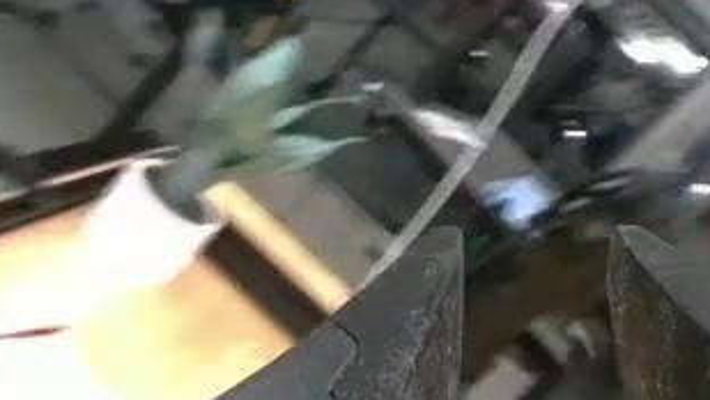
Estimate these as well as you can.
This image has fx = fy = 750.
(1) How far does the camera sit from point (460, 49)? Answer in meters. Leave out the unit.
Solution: 1.36
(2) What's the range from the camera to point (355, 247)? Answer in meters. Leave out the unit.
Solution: 3.35
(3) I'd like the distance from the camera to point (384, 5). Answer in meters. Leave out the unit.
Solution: 3.39
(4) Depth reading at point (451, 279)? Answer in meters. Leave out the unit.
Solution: 0.09
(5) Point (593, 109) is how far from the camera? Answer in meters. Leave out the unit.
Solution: 3.24
